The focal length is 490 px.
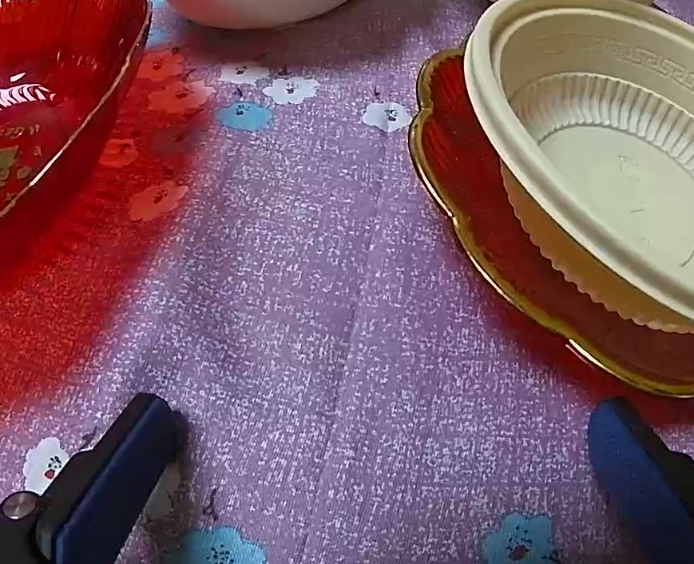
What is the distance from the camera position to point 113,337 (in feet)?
0.41

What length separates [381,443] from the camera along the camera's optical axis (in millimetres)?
114

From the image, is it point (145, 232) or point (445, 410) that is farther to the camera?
point (145, 232)

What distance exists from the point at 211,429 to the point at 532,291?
0.08 m

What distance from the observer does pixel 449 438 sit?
0.12 m

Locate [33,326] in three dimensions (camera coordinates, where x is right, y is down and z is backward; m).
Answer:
(-0.094, 0.014, -0.125)

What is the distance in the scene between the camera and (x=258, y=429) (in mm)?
115

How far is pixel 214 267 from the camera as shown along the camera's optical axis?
0.451 ft

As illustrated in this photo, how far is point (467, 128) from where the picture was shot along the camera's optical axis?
5.79 inches

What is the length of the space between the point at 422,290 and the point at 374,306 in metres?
0.01

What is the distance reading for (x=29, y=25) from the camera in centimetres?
16.8

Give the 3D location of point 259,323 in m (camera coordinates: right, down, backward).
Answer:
(-0.024, 0.011, -0.130)

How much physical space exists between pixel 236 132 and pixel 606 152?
0.449ft

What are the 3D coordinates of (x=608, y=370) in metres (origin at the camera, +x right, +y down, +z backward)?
(0.056, 0.020, -0.095)

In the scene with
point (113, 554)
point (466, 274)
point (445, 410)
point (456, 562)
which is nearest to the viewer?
point (113, 554)

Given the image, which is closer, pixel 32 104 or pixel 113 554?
pixel 113 554

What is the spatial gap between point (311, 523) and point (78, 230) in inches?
4.46

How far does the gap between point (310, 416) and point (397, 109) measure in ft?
0.38

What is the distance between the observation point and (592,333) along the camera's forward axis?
0.10 metres

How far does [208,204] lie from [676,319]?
132 mm

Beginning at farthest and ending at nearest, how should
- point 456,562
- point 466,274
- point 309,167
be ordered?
point 309,167
point 466,274
point 456,562

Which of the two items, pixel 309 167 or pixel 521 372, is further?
pixel 309 167

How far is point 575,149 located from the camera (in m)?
0.16
